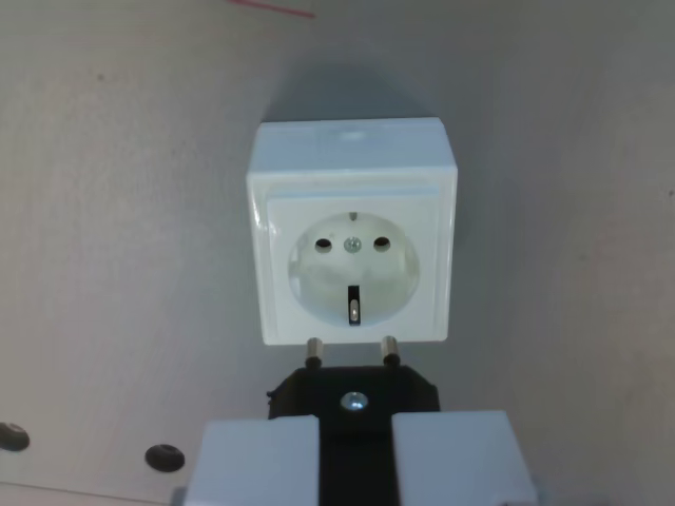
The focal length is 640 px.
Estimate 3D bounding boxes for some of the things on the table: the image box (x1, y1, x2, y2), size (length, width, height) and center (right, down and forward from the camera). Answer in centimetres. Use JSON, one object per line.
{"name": "white power socket", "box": [247, 118, 457, 345], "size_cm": [6.0, 6.0, 5.1], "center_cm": [0.5, -1.0, 21.4]}

